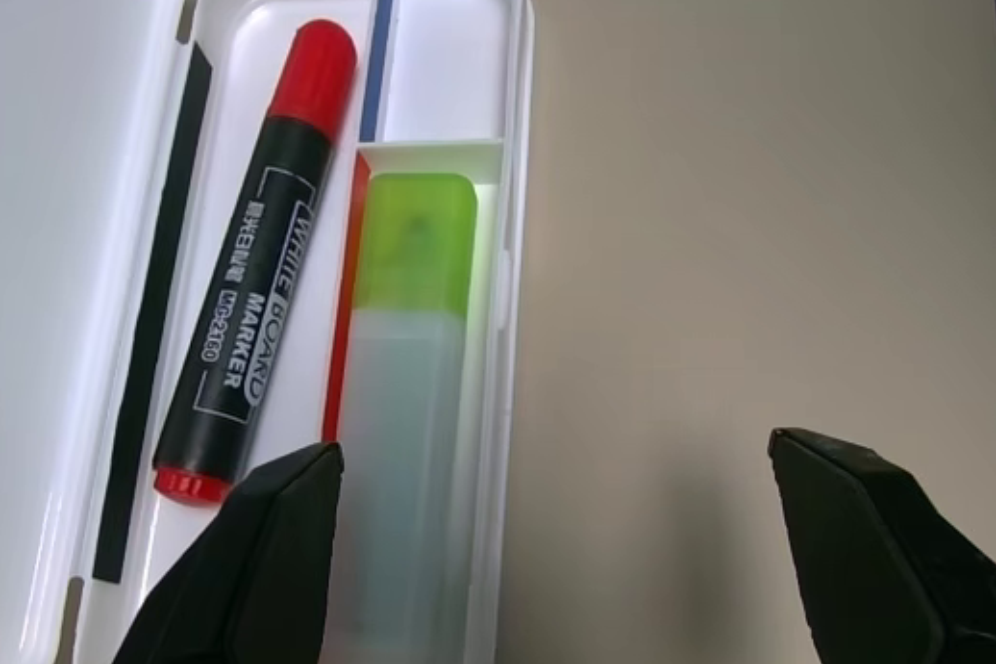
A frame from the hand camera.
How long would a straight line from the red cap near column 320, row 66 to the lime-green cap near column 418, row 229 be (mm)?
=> 54
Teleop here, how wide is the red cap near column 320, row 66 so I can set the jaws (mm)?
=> 16
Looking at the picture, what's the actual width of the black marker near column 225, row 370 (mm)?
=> 17
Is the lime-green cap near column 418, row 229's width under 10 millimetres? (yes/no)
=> no
